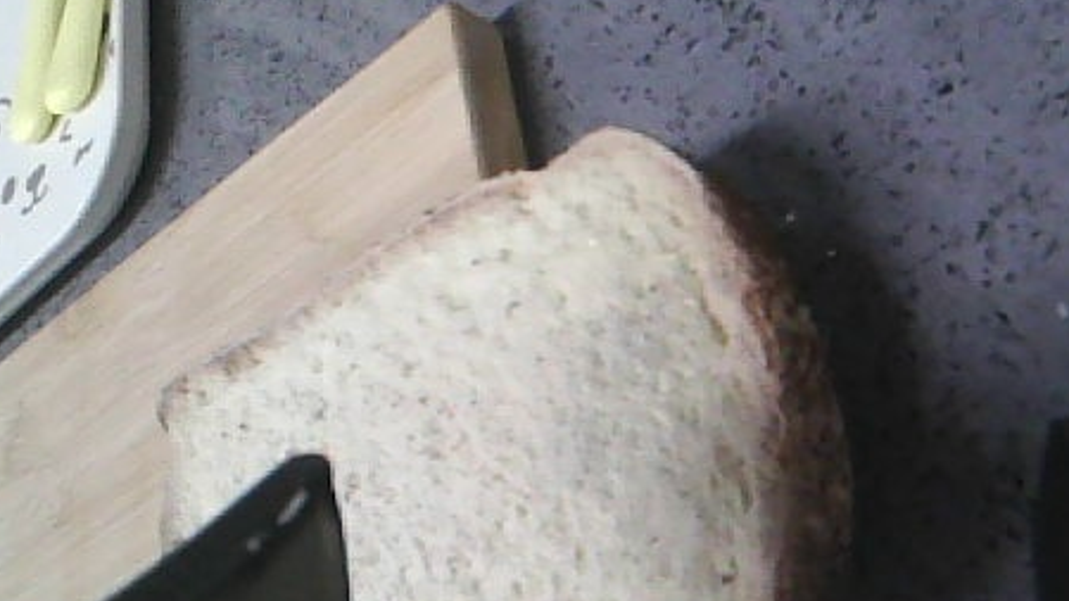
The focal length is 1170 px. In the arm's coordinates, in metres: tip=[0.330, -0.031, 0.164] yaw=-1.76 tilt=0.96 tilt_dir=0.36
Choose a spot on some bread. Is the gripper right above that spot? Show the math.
Bread: pixel (566, 393)
Spot straight below the gripper: (984, 580)
Gap right in the picture ~ -0.048 m
Gap up in the picture ~ 0.028 m
Picture right, in the arm's axes = (cos(yaw), sin(yaw)) = (cos(-1.76), sin(-1.76)) = (-0.188, -0.982)
Picture up, in the arm's axes = (-sin(yaw), cos(yaw)) = (0.982, -0.188)
Move = gap right * picture right + gap up * picture up = -0.048 * (-0.188, -0.982) + 0.028 * (0.982, -0.188) = (0.037, 0.042) m
New position = tip + move = (0.330, -0.031) + (0.037, 0.042) = (0.367, 0.011) m
Length of the move = sqrt(0.037**2 + 0.042**2) = 0.056 m
Lined up (within 0.02 m)? 0.056 >= 0.02, so no
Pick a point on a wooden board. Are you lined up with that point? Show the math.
Wooden board: pixel (48, 457)
Spot straight below the gripper: (984, 580)
Gap right in the picture ~ -0.239 m
Gap up in the picture ~ 0.047 m
Picture right, in the arm's axes = (cos(yaw), sin(yaw)) = (cos(-1.76), sin(-1.76)) = (-0.188, -0.982)
Picture up, in the arm's axes = (-sin(yaw), cos(yaw)) = (0.982, -0.188)
Move = gap right * picture right + gap up * picture up = -0.239 * (-0.188, -0.982) + 0.047 * (0.982, -0.188) = (0.091, 0.226) m
New position = tip + move = (0.330, -0.031) + (0.091, 0.226) = (0.421, 0.195) m
Length of the move = sqrt(0.091**2 + 0.226**2) = 0.244 m
Lined up (within 0.02 m)? 0.244 >= 0.02, so no
